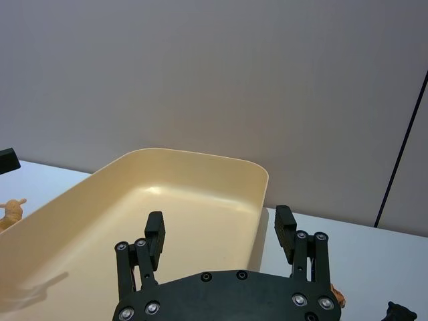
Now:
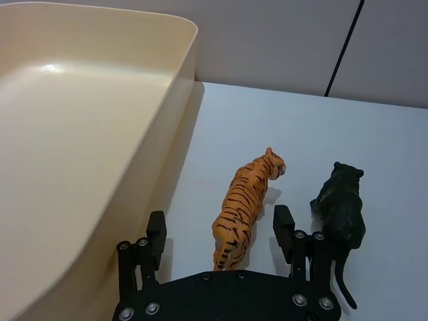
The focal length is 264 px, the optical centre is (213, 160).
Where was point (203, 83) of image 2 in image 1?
[267, 209]
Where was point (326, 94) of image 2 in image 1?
[375, 224]
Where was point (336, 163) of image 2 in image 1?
[389, 302]
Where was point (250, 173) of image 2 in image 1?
hidden
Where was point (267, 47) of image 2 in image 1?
[322, 185]
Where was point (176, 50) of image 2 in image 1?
[249, 183]
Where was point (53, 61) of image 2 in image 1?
[155, 184]
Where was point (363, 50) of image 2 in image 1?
[406, 192]
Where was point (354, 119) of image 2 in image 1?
[406, 250]
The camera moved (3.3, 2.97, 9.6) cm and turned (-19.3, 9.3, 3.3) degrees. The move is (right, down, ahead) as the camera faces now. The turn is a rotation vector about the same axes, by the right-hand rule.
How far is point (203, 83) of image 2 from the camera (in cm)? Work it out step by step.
In image 1: (267, 209)
Lens distortion: small
With the camera's turn undone = (267, 209) rotated by (19.3, -9.3, -3.3) degrees = (223, 117)
Shift in y = 117 - 83 = 34 px
Pixels from centre = 117 - 160 = -43 px
Depth = (focal length × move down - pixels from centre × move ahead) / shift = (264 × 2.97 - (-43) × 9.6) / 34 = (784.08 - (-412.8)) / 34 = 1196.88 / 34 = 35.2 cm
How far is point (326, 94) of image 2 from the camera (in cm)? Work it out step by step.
In image 1: (375, 224)
Lens distortion: small
With the camera's turn undone = (375, 224) rotated by (19.3, -9.3, -3.3) degrees = (319, 125)
Shift in y = 125 - 94 = 31 px
Pixels from centre = 125 - 160 = -35 px
Depth = (focal length × move down - pixels from centre × move ahead) / shift = (264 × 2.97 - (-35) × 9.6) / 31 = (784.08 - (-336)) / 31 = 1120.08 / 31 = 36.1 cm
